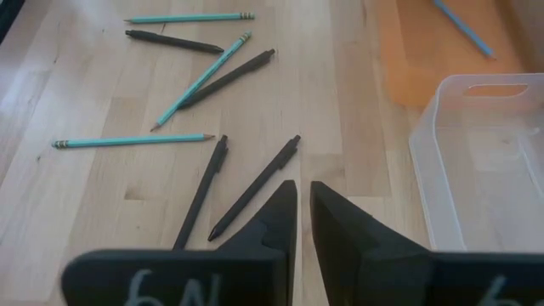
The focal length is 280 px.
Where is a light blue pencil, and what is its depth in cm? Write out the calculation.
Location: (240, 41)
Edge pixels: (151, 130), (250, 31)
Apparent size = sqrt((250 - 151)^2 + (130 - 31)^2) = 140 px
Actual size: about 18.9 cm
Distance = focal length * actual size / apparent size = 280 * 18.9 / 140 = 37.8 cm
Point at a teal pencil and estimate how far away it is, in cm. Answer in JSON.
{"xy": [197, 137], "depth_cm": 31.6}
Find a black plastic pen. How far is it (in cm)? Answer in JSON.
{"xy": [142, 35], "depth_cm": 38.1}
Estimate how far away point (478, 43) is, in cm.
36.6
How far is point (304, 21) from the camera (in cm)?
39.4
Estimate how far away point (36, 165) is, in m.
0.308
